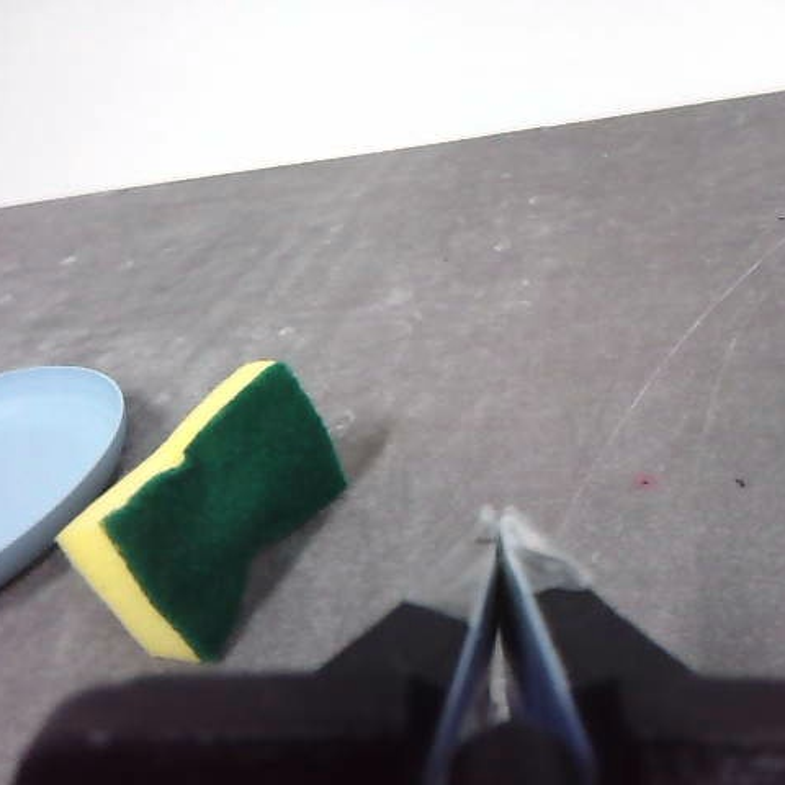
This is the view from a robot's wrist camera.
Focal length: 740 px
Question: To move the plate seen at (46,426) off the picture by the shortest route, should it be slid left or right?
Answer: left

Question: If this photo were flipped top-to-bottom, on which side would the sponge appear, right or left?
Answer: left

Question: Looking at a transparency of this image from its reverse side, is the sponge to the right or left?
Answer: right

